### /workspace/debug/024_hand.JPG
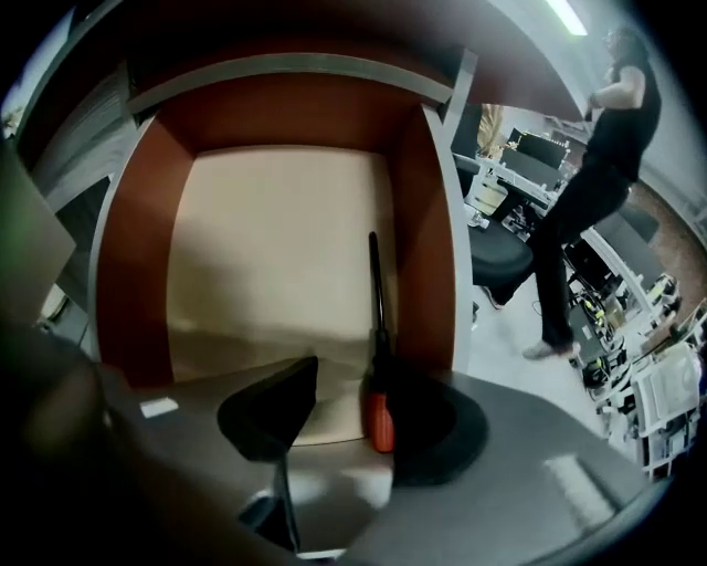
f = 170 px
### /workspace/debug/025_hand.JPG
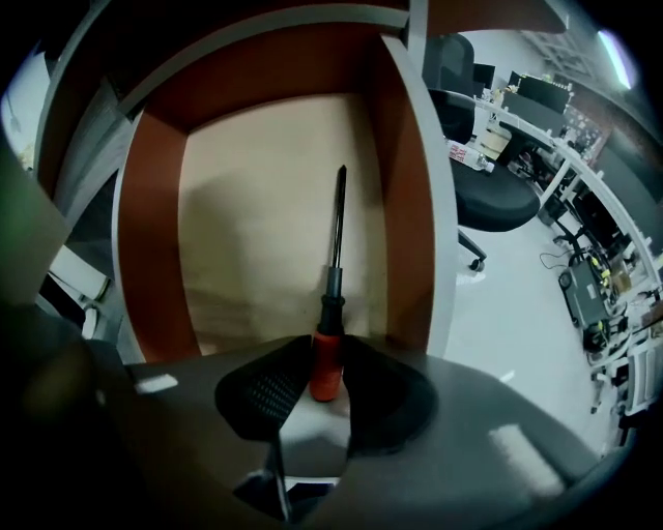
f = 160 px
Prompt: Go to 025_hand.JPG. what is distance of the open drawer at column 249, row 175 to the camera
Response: 10.1cm from the camera.

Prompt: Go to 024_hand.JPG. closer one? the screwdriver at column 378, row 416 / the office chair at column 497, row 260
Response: the screwdriver

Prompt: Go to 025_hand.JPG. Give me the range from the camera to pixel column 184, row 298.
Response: It's about 10.4cm away.

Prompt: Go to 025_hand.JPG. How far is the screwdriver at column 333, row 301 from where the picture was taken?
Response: The depth is 9.8cm.

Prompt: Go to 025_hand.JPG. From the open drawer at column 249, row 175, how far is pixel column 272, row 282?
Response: It comes to 8.2cm.

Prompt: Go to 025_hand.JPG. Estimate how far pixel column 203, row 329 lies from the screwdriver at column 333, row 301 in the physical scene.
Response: ~11.7cm

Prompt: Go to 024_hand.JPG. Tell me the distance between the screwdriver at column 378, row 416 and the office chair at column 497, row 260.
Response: 48.5cm or so.

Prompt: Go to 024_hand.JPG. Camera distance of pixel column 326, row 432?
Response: I'd say 9.9cm.

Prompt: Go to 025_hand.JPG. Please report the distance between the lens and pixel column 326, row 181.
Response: The camera is 10.1cm from pixel column 326, row 181.

